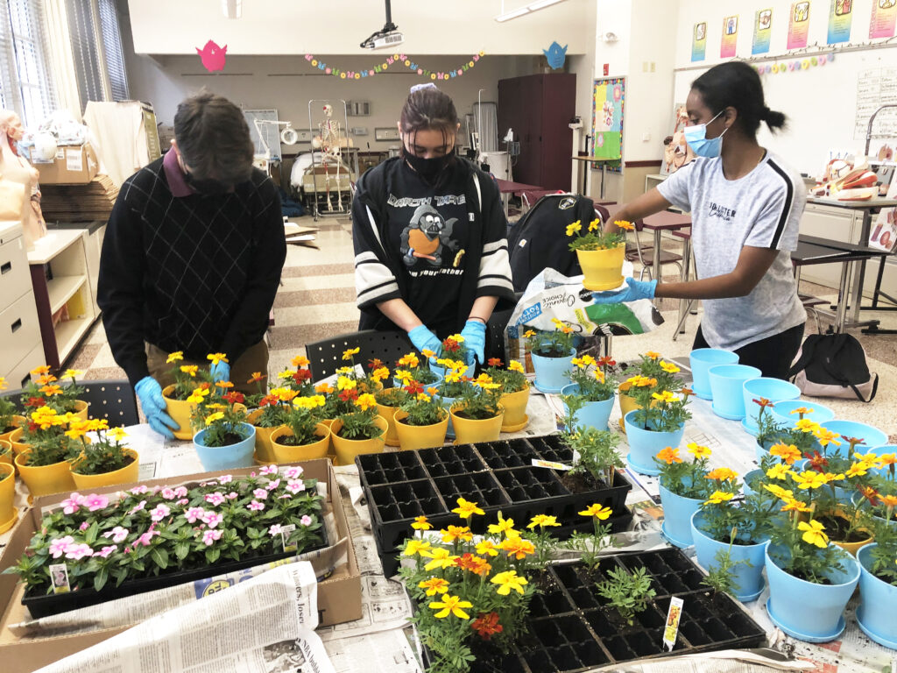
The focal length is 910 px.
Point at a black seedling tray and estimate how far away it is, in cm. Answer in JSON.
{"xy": [479, 485], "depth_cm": 180.5}
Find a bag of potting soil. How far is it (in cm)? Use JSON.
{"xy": [573, 312], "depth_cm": 237.0}
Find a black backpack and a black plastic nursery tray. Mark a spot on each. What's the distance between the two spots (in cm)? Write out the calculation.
Black backpack: at (548, 237), depth ≈ 346.3 cm
Black plastic nursery tray: at (148, 583), depth ≈ 155.1 cm
Difference across the image ≈ 119.1 cm
Depth difference = 346.3 − 155.1 = 191.2 cm
Total distance = √(difference across the image² + depth difference²) = √(119.1² + 191.2²) = 225.3 cm
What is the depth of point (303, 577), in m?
1.531
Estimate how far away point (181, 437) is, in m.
2.160
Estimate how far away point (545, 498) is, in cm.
172.1
